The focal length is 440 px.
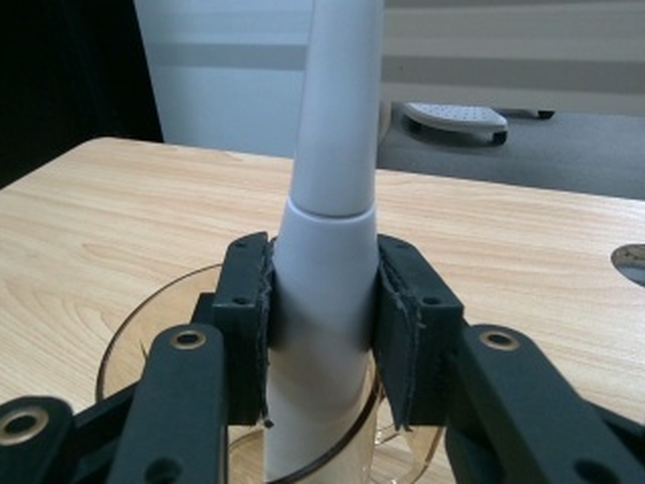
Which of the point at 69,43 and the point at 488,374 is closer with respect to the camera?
the point at 488,374

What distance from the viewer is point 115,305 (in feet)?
0.905

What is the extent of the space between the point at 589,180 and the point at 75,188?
1.654 m

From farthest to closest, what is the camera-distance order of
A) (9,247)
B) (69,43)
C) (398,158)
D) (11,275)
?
1. (398,158)
2. (69,43)
3. (9,247)
4. (11,275)

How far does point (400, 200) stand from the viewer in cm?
36.7

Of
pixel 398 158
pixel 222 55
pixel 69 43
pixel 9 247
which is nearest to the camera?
pixel 9 247

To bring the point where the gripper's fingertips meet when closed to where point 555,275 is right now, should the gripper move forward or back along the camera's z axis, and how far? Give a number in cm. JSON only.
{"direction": "forward", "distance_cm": 17.7}

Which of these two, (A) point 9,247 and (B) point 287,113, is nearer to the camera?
(A) point 9,247

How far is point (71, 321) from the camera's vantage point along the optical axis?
265 mm

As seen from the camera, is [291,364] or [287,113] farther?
[287,113]

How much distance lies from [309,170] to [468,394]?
4.6 centimetres

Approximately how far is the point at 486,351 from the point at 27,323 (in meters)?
0.292

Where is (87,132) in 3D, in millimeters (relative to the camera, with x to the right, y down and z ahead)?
(-755, -354, 1340)

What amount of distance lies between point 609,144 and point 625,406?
191.3 cm

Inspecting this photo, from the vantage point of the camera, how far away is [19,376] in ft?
0.760

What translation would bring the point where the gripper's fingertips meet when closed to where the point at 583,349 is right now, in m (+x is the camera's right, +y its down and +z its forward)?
(0.138, 0.050, 0.129)

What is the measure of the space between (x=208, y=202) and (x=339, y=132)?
0.317 meters

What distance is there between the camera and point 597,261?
11.82 inches

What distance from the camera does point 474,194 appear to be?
0.371 m

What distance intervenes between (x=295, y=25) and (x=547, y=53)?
0.678 metres

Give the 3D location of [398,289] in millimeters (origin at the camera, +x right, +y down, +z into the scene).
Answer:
(14, 9, 86)

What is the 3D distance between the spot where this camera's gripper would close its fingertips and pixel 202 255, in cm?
22.2

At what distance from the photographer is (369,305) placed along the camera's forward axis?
0.309ft

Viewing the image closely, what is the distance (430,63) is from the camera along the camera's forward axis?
1268 mm

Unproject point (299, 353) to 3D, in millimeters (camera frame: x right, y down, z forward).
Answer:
(-5, 24, 93)

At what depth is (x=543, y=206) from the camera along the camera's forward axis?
35.3cm

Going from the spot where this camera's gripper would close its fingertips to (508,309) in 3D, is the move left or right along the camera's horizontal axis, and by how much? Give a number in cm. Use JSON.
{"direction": "right", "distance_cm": 11.0}
